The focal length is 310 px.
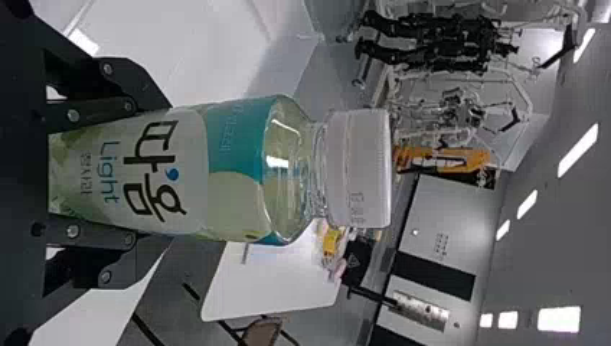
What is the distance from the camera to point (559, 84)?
5.87 m

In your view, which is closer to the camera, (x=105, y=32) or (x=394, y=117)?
(x=105, y=32)

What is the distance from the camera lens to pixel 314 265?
1.32 m

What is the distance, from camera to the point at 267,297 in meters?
0.98

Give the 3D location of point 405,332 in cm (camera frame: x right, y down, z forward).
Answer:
(232.1, 389.0, 752.4)

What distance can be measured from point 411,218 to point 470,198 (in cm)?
145.2

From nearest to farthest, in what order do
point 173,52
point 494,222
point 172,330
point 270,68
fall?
point 173,52 < point 270,68 < point 172,330 < point 494,222

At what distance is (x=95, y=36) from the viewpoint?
299mm

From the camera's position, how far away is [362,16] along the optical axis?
9.523 ft

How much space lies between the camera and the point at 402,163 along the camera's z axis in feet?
21.05

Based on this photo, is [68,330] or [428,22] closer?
[68,330]

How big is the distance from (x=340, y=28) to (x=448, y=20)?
868 millimetres

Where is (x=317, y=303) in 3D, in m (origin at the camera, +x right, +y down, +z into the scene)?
(0.038, 0.627, 1.485)

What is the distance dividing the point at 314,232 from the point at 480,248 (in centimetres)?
725.2

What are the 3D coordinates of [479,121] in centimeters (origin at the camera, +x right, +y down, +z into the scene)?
(192.0, -56.7, 352.7)

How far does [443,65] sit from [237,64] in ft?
9.81

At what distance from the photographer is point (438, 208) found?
24.944 feet

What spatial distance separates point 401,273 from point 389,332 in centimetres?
146.6

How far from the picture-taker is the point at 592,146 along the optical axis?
161.79 inches

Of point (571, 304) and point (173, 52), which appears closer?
point (173, 52)

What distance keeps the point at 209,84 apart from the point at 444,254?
26.121 feet

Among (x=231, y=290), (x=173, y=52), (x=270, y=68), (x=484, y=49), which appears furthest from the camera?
(x=484, y=49)

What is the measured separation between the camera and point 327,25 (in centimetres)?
245.2
